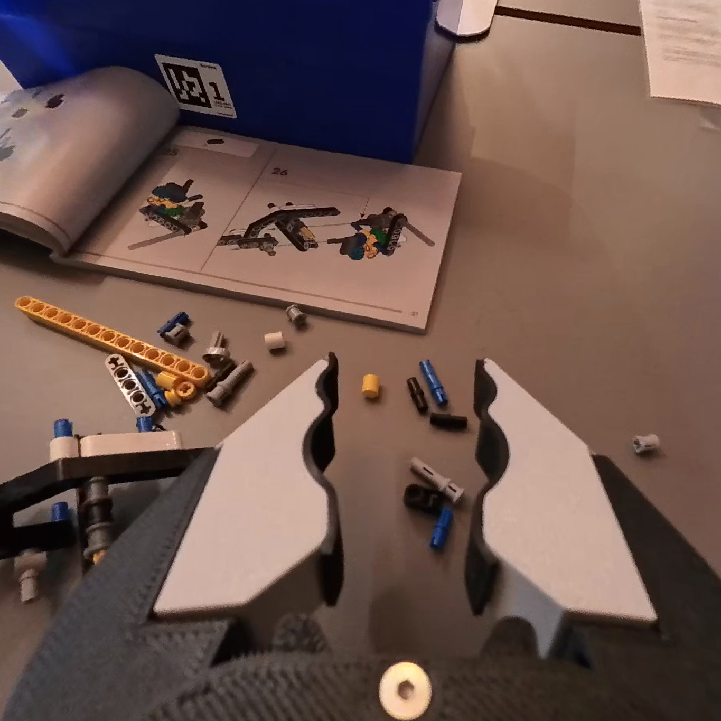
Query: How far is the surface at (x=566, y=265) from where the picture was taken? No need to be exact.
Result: The depth is 9 in.
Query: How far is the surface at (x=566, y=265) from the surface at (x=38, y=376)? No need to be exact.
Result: My estimate is 10 in.
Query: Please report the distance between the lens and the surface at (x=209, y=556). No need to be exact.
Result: It's about 3 in away.
